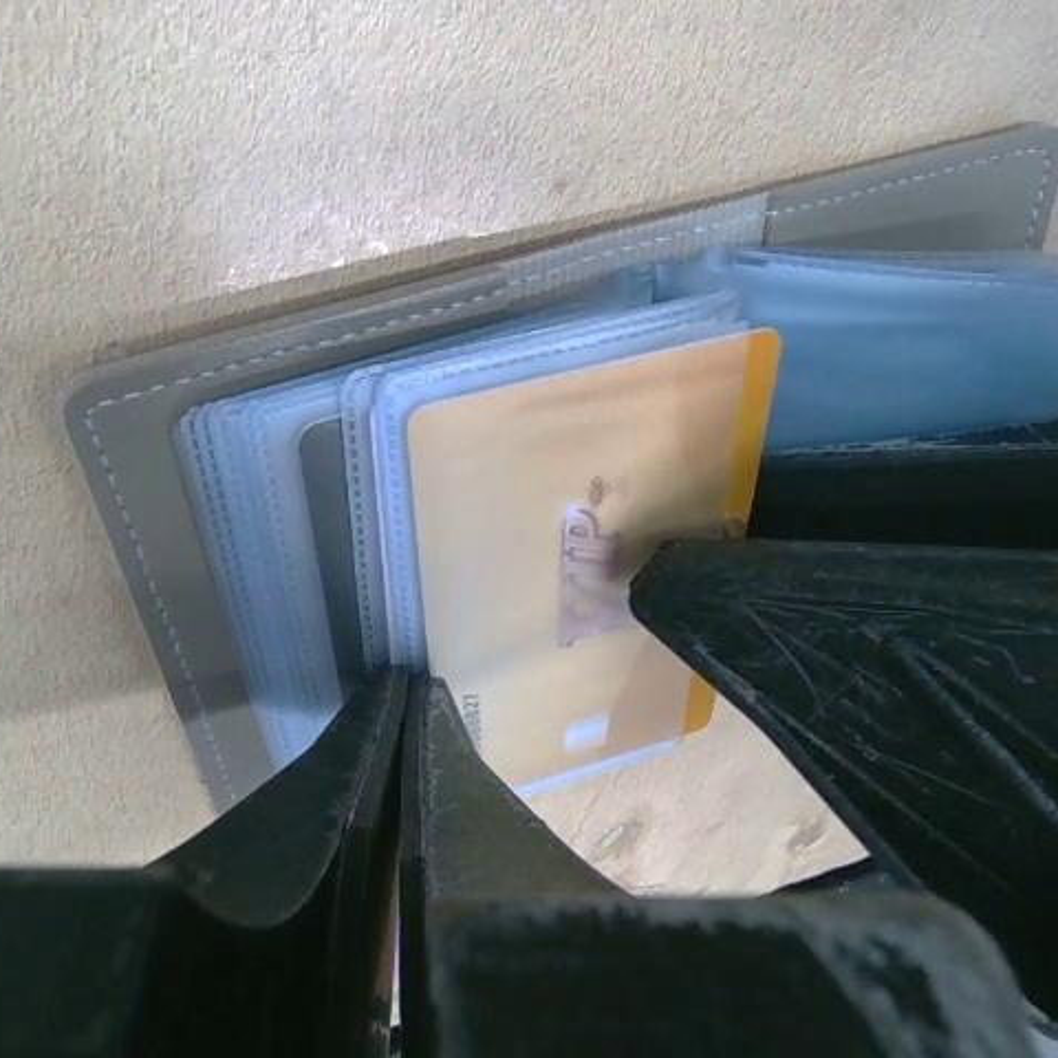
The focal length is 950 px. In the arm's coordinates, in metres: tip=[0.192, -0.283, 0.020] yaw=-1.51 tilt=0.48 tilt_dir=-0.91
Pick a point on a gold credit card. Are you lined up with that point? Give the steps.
Gold credit card: pixel (567, 530)
Spot straight below the gripper: (376, 640)
Gap right in the picture ≈ 0.024 m
Gap up in the picture ≈ 0.028 m
Picture right, in the arm's axes = (cos(yaw), sin(yaw)) = (cos(-1.51), sin(-1.51)) = (0.061, -0.998)
Picture up, in the arm's axes = (-sin(yaw), cos(yaw)) = (0.998, 0.061)
Move = gap right × picture right + gap up × picture up = 0.024 × (0.061, -0.998) + 0.028 × (0.998, 0.061) = (0.029, -0.022) m
Target = tip + move = (0.192, -0.283) + (0.029, -0.022) = (0.221, -0.305) m
Distance to move = √(0.029² + (-0.022)²) = 0.036 m
Lined up (within 0.02 m)? 0.036 ≥ 0.02, so no
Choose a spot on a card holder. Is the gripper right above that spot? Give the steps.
Card holder: pixel (170, 472)
Spot straight below the gripper: (376, 640)
Gap right in the picture ≈ -0.029 m
Gap up in the picture ≈ 0.039 m
Picture right, in the arm's axes = (cos(yaw), sin(yaw)) = (cos(-1.51), sin(-1.51)) = (0.061, -0.998)
Picture up, in the arm's axes = (-sin(yaw), cos(yaw)) = (0.998, 0.061)
Move = gap right × picture right + gap up × picture up = -0.029 × (0.061, -0.998) + 0.039 × (0.998, 0.061) = (0.037, 0.031) m
Target = tip + move = (0.192, -0.283) + (0.037, 0.031) = (0.229, -0.252) m
Distance to move = √(0.037² + 0.031²) = 0.048 m
Lined up (within 0.02 m)? 0.048 ≥ 0.02, so no
